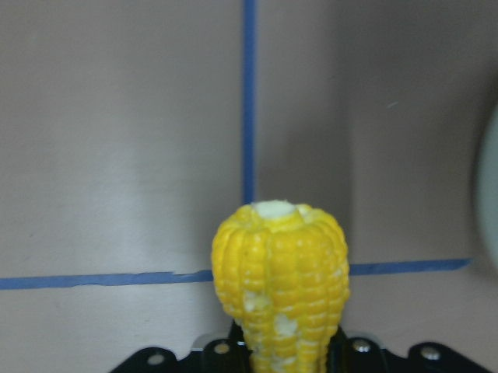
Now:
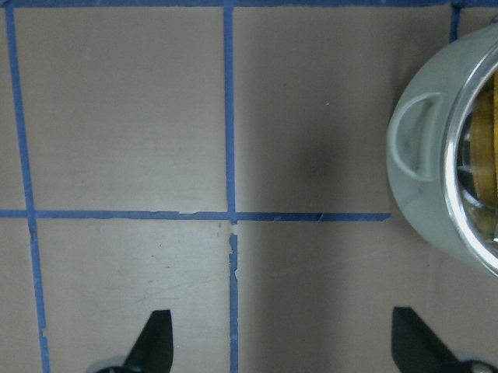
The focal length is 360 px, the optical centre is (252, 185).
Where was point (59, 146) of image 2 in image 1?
out of view
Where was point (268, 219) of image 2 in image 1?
hidden
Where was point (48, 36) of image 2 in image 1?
out of view
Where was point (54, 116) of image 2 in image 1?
out of view
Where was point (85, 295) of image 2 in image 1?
out of view
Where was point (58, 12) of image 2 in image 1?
out of view
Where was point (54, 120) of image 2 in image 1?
out of view
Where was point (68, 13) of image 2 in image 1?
out of view
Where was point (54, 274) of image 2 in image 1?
out of view
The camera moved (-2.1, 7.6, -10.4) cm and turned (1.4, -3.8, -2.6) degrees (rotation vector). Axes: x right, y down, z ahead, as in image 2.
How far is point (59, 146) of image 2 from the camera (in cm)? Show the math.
In image 1: out of view, so can't triangulate
Depth by eye ≈ 42.7 cm
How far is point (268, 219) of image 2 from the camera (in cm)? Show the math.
In image 1: hidden, so can't triangulate
Depth by eye ≈ 43.5 cm
